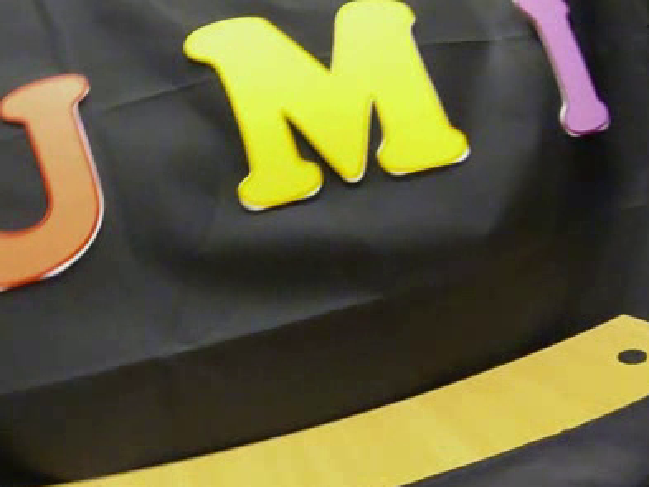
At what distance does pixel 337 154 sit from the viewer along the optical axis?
65.6cm

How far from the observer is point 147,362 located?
0.59 meters

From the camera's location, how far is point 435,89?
0.69 metres

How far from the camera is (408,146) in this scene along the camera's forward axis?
2.227 feet

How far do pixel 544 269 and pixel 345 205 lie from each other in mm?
330

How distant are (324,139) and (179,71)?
200mm

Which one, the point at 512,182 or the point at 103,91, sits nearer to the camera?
the point at 103,91

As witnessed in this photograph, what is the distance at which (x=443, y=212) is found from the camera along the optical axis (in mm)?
687

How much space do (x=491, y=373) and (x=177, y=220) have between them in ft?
1.73

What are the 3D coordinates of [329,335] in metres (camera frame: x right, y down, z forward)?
(0.008, 0.128, 0.652)

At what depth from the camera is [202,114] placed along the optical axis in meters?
0.62

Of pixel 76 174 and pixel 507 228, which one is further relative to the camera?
pixel 507 228

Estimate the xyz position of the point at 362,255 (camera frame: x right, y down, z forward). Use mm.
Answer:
(47, 15, 655)

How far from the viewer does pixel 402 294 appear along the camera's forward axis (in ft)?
2.22

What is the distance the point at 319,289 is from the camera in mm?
646

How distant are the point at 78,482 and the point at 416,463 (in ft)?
1.49

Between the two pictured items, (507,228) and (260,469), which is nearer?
(260,469)

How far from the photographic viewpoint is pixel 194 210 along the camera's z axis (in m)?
0.61

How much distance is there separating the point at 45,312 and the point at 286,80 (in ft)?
1.46

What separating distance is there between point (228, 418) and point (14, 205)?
411mm

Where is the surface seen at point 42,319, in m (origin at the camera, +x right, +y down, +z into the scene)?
(-0.335, 0.099, 0.557)
